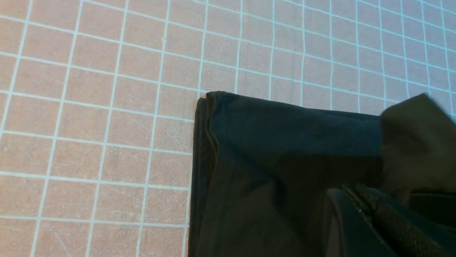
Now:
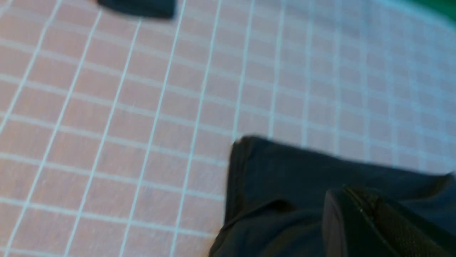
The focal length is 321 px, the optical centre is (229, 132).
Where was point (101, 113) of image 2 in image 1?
[58, 75]
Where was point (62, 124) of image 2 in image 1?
[17, 89]
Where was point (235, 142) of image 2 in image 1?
[200, 99]
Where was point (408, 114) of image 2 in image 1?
[373, 60]
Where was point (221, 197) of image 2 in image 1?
[188, 153]
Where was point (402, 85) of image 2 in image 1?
[368, 31]
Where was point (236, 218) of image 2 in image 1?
[203, 172]
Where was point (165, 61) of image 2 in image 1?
[121, 16]
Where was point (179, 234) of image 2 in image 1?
[148, 190]
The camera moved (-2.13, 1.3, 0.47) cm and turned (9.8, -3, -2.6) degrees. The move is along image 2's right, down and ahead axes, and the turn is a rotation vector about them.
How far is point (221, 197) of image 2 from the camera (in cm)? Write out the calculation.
In image 1: (188, 153)
Lens distortion: small
Without the rotation = (188, 153) rotated by (-9.8, 3, 2.6) degrees = (202, 207)
Parallax in x = 202 - 221 = -19 px
Pixels from centre = 202 - 229 = -27 px
Depth = (focal length * move right - pixels from centre * move ahead) / parallax = (321 * (-2.13) - (-27) * 0.47) / (-19) = (-683.73 - (-12.69)) / (-19) = -671.04 / (-19) = 35.3 cm
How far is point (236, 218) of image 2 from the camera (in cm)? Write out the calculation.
In image 1: (203, 172)
Lens distortion: small
Without the rotation = (203, 172) rotated by (-9.8, 3, 2.6) degrees = (216, 228)
Parallax in x = 216 - 236 = -20 px
Pixels from centre = 216 - 229 = -13 px
Depth = (focal length * move right - pixels from centre * move ahead) / parallax = (321 * (-2.13) - (-13) * 0.47) / (-20) = (-683.73 - (-6.11)) / (-20) = -677.62 / (-20) = 33.9 cm
